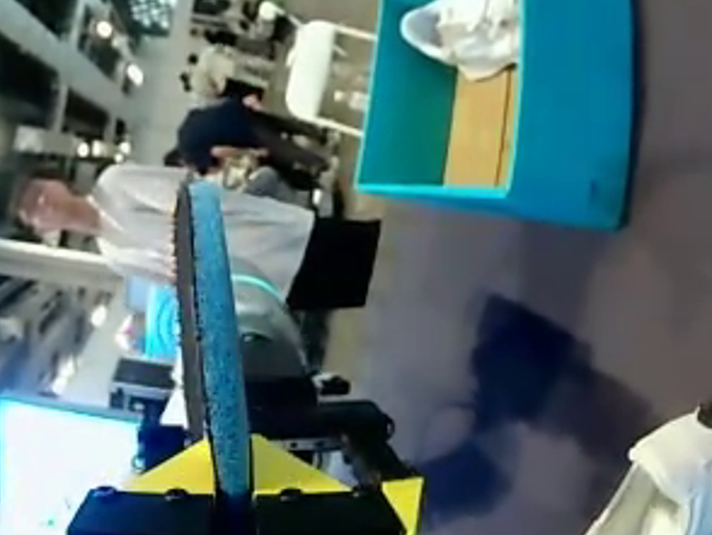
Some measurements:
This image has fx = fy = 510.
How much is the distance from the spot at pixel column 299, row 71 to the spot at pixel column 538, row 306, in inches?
70.9 inches
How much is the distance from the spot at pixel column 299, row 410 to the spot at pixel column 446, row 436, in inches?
16.5 inches
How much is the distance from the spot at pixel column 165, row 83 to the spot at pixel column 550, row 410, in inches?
272.0 inches
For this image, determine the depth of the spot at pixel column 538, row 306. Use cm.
52.2 centimeters
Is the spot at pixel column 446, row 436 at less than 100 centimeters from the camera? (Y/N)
Y
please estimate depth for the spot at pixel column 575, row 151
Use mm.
386 millimeters
